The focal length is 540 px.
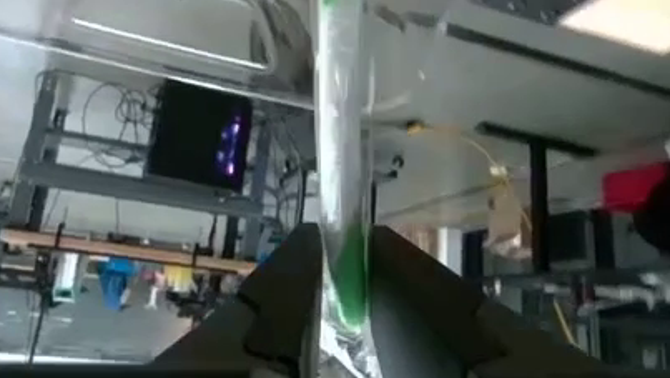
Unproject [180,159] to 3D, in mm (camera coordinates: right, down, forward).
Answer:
(-621, -121, 2124)

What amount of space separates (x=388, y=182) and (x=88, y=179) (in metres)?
2.26

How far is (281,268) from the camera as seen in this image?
80 mm

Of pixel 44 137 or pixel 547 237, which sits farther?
pixel 547 237

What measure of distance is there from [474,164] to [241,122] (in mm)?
1670

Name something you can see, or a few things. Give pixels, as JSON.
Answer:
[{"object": "green toothbrush", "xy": [346, 100]}]

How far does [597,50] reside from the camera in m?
1.99

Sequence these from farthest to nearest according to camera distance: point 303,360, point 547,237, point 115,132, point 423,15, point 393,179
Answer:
point 393,179 > point 547,237 > point 115,132 > point 423,15 > point 303,360

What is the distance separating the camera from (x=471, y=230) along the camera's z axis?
15.458 feet

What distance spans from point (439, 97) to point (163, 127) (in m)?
1.24

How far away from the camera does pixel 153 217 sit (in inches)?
105.19

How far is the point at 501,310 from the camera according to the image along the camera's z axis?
0.230 feet

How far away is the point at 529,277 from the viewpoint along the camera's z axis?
260.0 cm

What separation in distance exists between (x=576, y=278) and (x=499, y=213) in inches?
63.29

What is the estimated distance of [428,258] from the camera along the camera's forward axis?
0.09 metres

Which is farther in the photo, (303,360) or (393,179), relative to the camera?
(393,179)

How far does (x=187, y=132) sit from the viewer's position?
215.7cm

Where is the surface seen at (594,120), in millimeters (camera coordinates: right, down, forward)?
(1215, -324, 2575)
